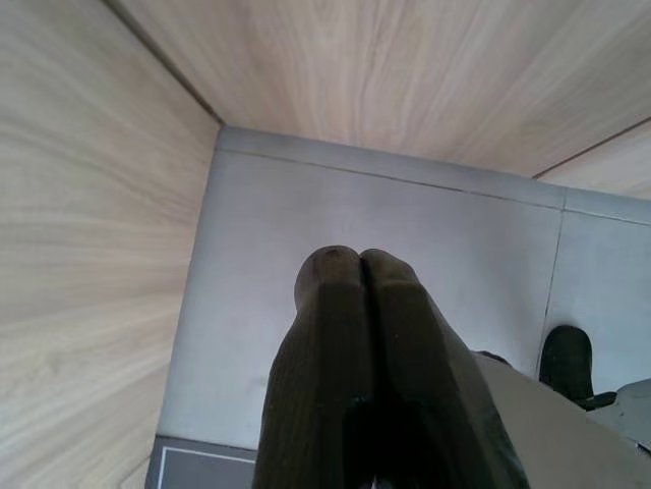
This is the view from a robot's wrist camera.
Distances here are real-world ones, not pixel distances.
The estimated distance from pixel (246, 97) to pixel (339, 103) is 115 mm.
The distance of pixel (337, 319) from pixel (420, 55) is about 298 mm.
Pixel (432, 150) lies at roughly 565 mm from the camera.
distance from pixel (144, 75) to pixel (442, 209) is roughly 444 mm
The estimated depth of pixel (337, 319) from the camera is 66 mm.
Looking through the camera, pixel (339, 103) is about 452 mm away.
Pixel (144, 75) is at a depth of 415 mm.
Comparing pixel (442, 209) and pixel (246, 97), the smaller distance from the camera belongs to pixel (246, 97).
